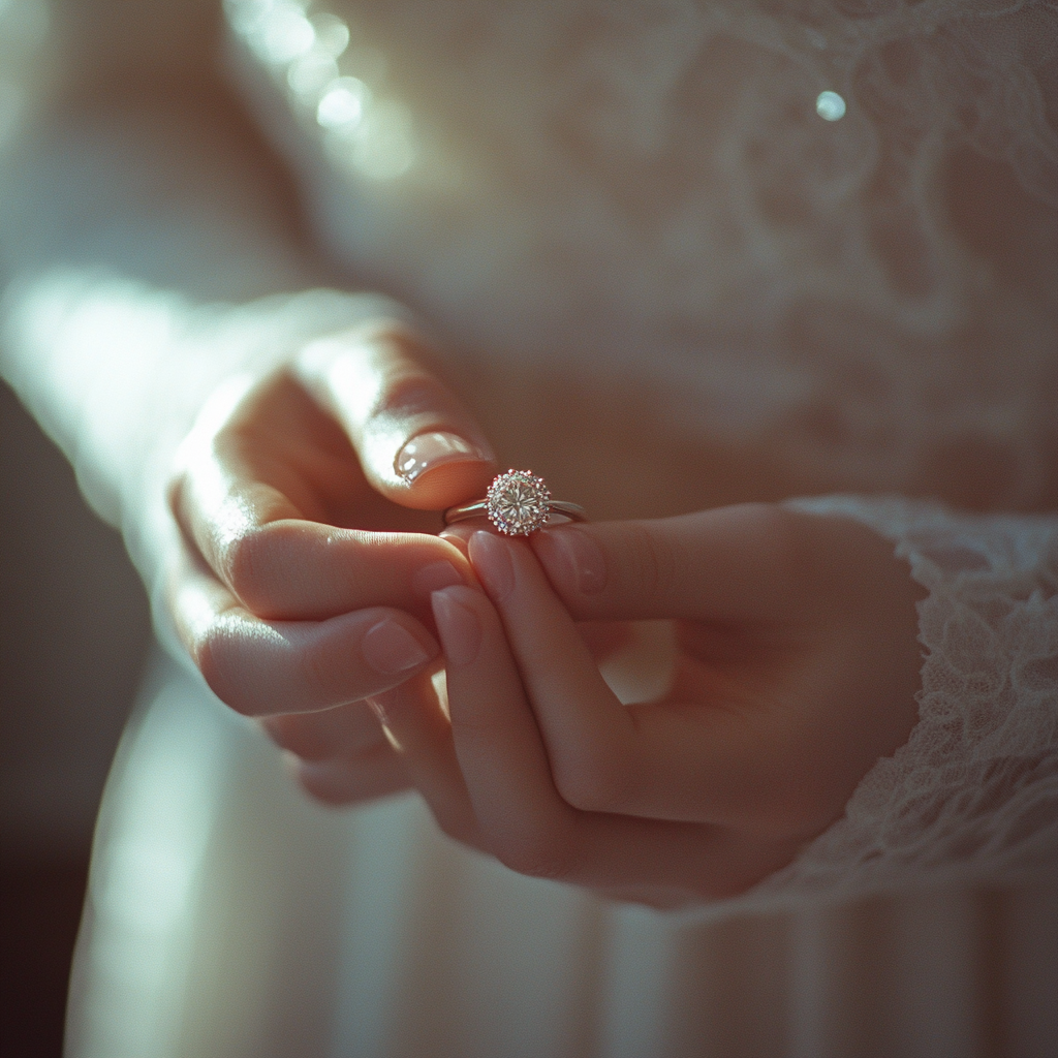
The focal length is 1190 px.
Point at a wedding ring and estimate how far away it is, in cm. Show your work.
Position in the image: (517, 504)
Endpoints: (444, 512), (582, 507)
Span in pixels = sqrt((582 - 444)^2 + (512 - 507)^2) = 138 px
Actual span: about 2.0 cm
Depth = focal length * actual span / span in pixels = 1190 * 2.0 / 138 = 17.2 cm
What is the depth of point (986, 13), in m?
0.198
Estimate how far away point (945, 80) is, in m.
0.215
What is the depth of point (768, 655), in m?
0.187
